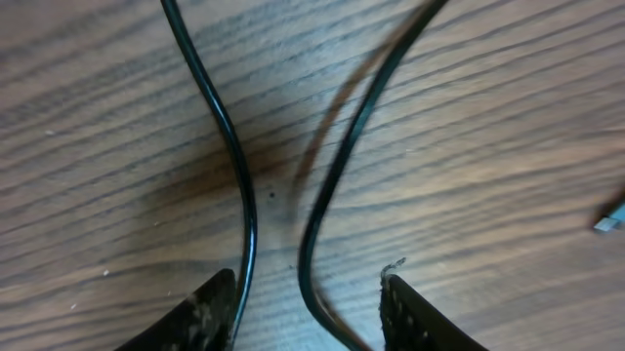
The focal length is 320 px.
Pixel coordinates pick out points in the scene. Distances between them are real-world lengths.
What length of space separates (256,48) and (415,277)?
0.121 metres

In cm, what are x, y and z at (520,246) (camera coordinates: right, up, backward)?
(10.0, -3.3, -15.1)

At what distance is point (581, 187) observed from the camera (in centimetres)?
15.0

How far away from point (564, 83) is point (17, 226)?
236mm

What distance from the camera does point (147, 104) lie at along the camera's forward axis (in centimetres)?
12.1

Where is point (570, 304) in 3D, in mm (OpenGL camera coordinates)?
(131, -65, -160)

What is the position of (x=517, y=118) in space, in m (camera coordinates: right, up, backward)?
(0.090, 0.026, -0.140)

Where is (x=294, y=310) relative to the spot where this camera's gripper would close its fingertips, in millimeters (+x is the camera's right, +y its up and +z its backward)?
(-8, -26, -47)

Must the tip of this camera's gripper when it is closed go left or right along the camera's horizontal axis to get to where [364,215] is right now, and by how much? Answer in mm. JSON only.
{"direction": "right", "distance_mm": 23}

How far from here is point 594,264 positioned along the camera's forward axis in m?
0.158

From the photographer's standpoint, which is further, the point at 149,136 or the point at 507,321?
the point at 507,321

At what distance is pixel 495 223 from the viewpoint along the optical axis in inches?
5.79

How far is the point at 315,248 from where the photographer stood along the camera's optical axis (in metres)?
0.138

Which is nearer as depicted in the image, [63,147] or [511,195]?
[63,147]

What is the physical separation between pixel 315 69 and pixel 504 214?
0.109 meters

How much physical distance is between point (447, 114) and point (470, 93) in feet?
0.044

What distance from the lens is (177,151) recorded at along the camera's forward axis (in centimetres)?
12.5

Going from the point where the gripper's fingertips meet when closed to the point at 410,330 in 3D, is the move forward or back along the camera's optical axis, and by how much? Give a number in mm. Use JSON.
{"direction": "back", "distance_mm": 26}

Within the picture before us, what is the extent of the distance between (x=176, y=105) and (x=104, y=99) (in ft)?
0.086

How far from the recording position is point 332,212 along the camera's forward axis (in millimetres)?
136

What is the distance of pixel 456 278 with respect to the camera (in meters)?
0.149

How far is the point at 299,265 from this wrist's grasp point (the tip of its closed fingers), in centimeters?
4.4

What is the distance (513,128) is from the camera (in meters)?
0.140

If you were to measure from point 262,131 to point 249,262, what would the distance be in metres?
0.056

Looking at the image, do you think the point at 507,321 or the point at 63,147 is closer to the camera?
the point at 63,147
